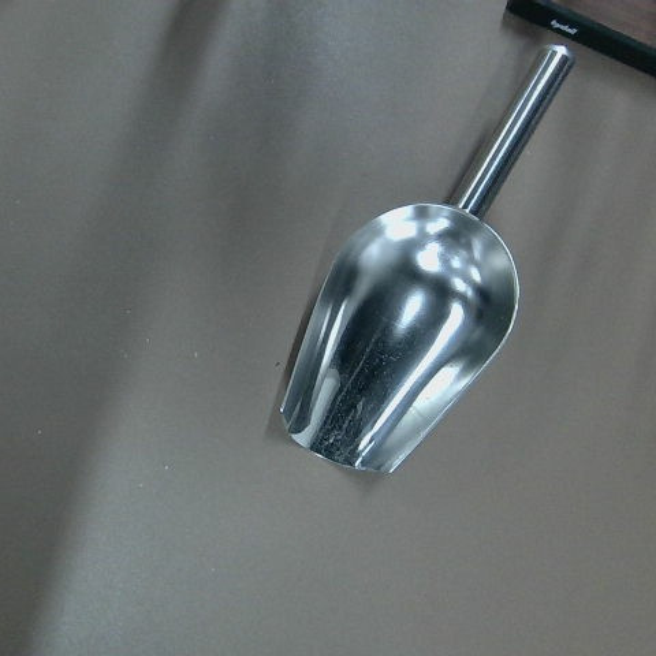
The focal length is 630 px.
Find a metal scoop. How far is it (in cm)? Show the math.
Position in the image: (414, 308)
Opposite edges: (391, 211), (514, 315)
Size in the image = √((514 − 391)² + (315 − 211)²) = 161 px
Physical size ≈ 8.2 cm
Distance = focal length × physical size ÷ size in the image = 630 × 8.2 ÷ 161 = 32.1 cm
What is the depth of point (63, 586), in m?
0.338
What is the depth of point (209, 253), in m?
0.349
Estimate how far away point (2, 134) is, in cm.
33.9
